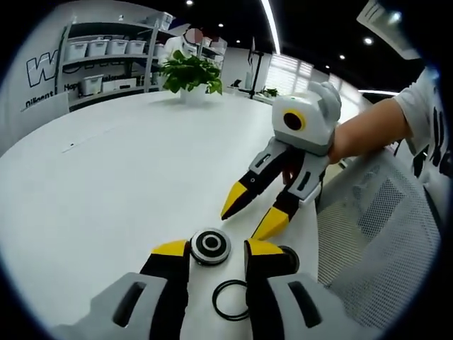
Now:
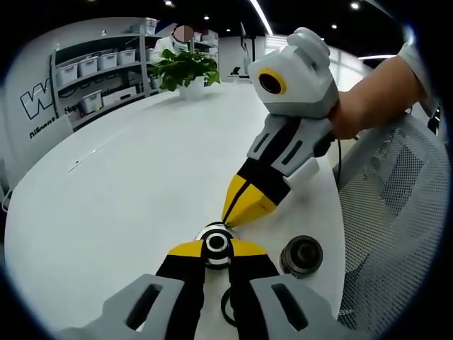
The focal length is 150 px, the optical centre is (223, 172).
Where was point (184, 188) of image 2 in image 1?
[179, 191]
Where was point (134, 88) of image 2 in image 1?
[134, 80]
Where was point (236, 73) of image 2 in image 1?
[236, 85]
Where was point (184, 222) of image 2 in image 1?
[178, 223]
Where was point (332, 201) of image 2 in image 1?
[311, 221]
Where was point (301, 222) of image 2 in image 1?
[282, 236]
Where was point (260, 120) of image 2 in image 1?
[254, 137]
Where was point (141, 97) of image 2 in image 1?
[140, 90]
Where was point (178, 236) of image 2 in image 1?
[171, 234]
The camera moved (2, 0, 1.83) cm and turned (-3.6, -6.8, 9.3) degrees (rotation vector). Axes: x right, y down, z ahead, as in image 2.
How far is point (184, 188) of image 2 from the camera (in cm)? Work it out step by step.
Same point in image 1: (179, 191)
Lens distortion: small
Without the rotation = (179, 191) rotated by (3.6, 6.8, -9.3) degrees = (201, 186)
Parallax in x = 201 - 184 = 17 px
Pixels from centre = 201 - 223 = -22 px
Depth = (focal length * move right - pixels from centre * move ahead) / parallax = (150 * 2 - (-22) * 1.83) / 17 = (300 - (-40.26)) / 17 = 340.26 / 17 = 20.0 cm
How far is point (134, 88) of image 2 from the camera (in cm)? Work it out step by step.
Same point in image 1: (134, 80)
Lens distortion: too large to triangulate
Estimated depth ≈ 184.1 cm
